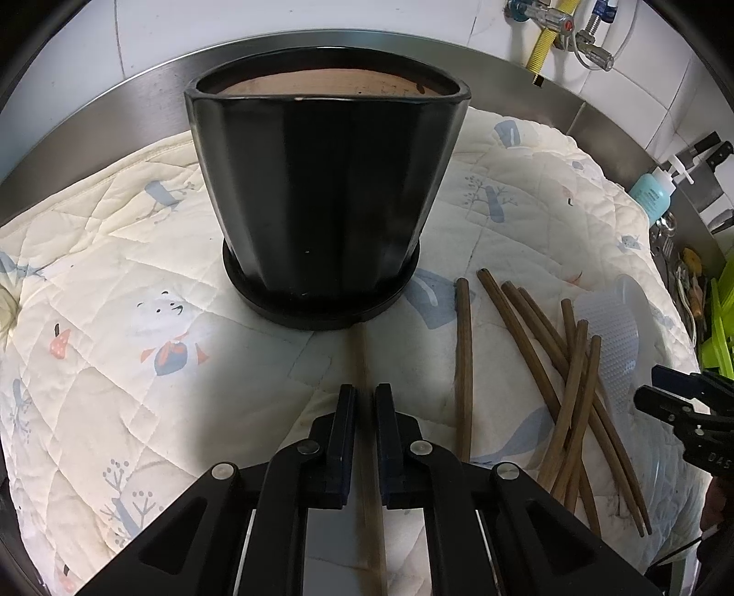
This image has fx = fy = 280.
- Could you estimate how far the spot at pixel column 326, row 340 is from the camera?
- Approximately 13.9 centimetres
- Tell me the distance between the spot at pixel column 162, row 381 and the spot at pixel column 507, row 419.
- Approximately 18.1 centimetres
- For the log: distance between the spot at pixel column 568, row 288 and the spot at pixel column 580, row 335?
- Approximately 6.1 centimetres
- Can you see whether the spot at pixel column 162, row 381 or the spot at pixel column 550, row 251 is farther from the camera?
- The spot at pixel column 550, row 251
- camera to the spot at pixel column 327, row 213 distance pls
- Approximately 7.9 centimetres
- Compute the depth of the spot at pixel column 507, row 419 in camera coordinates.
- Approximately 13.0 centimetres
